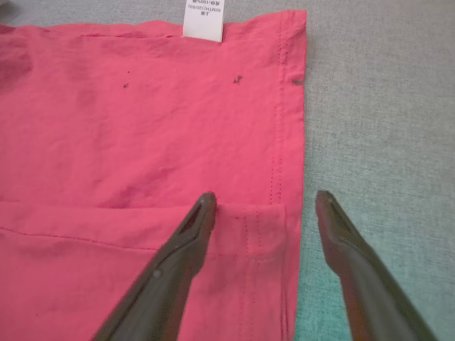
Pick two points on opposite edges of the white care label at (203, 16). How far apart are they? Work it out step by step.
Actual span: about 2.6 cm
Endpoints: (184, 15), (223, 18)
Span in pixels = sqrt((223 - 184)^2 + (18 - 15)^2) = 39 px
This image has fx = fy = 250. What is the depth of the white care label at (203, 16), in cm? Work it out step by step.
Depth = focal length * actual span / span in pixels = 250 * 2.6 / 39 = 16.7 cm
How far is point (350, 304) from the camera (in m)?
0.07
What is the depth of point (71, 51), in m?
0.17
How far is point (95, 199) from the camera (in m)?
0.13
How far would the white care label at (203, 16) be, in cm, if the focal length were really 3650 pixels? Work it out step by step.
Depth = focal length * actual span / span in pixels = 3650 * 2.6 / 39 = 243.3 cm
